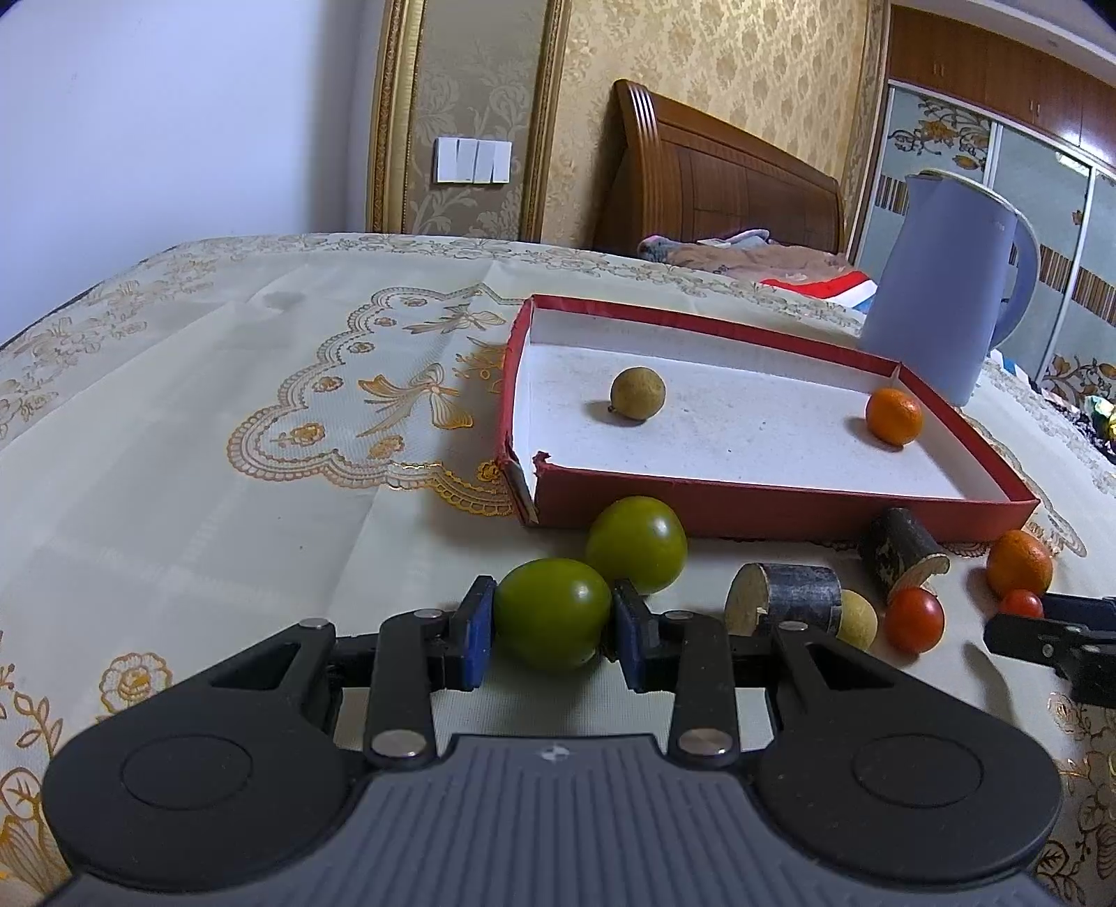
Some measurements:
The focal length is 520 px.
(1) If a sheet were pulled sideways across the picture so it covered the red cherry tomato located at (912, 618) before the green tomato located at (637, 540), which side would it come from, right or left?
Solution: right
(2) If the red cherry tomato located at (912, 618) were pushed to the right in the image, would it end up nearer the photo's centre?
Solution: no
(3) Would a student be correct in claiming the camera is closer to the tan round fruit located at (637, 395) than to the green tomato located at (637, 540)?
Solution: no
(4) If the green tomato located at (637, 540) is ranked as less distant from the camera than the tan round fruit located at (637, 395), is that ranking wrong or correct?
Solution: correct
